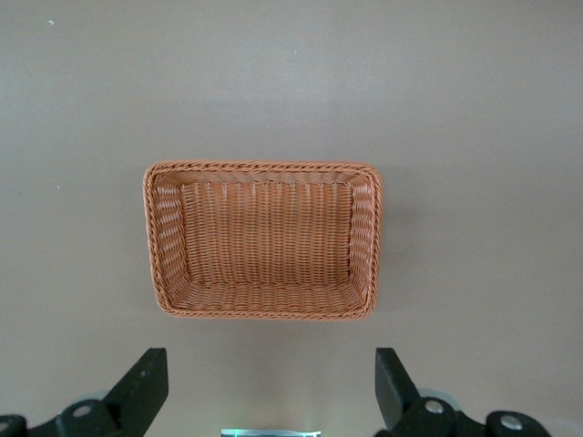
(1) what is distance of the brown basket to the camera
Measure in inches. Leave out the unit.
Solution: 22.7
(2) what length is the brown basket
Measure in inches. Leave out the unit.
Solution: 13.3
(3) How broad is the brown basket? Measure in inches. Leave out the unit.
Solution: 9.3
